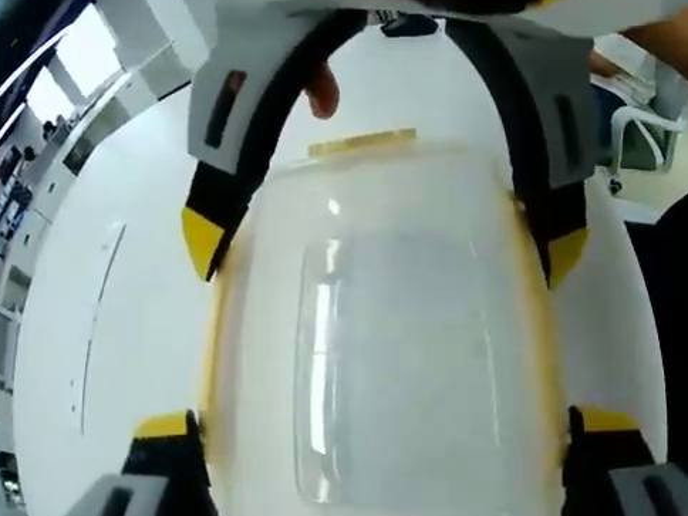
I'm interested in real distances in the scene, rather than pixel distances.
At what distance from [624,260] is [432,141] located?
0.193 meters

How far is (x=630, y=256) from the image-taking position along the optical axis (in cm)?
14.7

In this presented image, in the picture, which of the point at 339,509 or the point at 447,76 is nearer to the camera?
the point at 339,509

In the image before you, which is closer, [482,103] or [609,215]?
[609,215]

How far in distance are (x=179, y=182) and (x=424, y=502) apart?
1.351 ft

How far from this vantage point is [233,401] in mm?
185

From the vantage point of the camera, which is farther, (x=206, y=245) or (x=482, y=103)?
(x=482, y=103)

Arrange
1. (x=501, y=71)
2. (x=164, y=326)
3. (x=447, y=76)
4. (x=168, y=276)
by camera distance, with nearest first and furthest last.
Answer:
(x=501, y=71)
(x=164, y=326)
(x=168, y=276)
(x=447, y=76)

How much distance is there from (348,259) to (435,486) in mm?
160

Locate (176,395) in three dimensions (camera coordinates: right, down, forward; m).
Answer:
(-0.141, 0.108, 0.200)

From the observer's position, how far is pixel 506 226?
19.1 cm

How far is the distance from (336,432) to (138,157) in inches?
22.98

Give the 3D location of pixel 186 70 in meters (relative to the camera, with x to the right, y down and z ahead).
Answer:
(-2.032, -2.317, 2.816)

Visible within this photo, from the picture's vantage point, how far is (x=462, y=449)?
0.133 m

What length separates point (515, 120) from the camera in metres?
0.079

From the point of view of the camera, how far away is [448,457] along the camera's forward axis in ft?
0.438

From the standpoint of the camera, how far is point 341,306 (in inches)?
7.74

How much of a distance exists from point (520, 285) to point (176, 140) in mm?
518

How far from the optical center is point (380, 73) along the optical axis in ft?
1.110

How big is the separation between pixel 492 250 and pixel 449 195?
57 mm

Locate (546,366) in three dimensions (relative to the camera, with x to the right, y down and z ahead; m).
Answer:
(0.118, 0.064, 0.139)

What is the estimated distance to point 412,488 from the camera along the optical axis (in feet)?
0.425

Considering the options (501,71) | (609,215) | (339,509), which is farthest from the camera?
(609,215)
